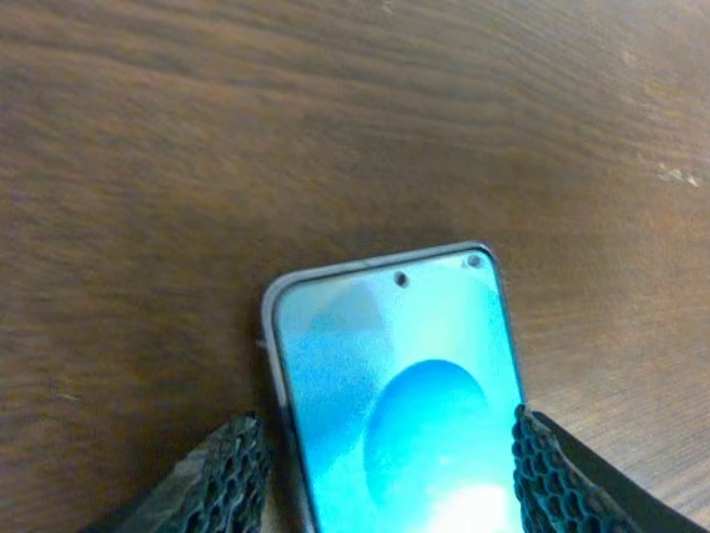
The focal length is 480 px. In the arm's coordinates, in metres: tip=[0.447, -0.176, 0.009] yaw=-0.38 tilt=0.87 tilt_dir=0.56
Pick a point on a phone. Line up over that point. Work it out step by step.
Phone: at (388, 338)
Where the gripper would land: (362, 431)
Error right in the image ≈ 0.006 m
Error up in the image ≈ 0.020 m
Image right, in the arm's axes = (cos(yaw), sin(yaw)) = (cos(-0.38), sin(-0.38)) = (0.929, -0.371)
Image up, in the arm's axes = (-sin(yaw), cos(yaw)) = (0.371, 0.929)
Move = error right × image right + error up × image up = 0.006 × (0.929, -0.371) + 0.020 × (0.371, 0.929) = (0.013, 0.016) m
Target = tip + move = (0.447, -0.176) + (0.013, 0.016) = (0.460, -0.160) m
Distance to move = √(0.013² + 0.016²) = 0.021 m
Lined up already (within 0.02 m)? 0.021 ≥ 0.02, so no
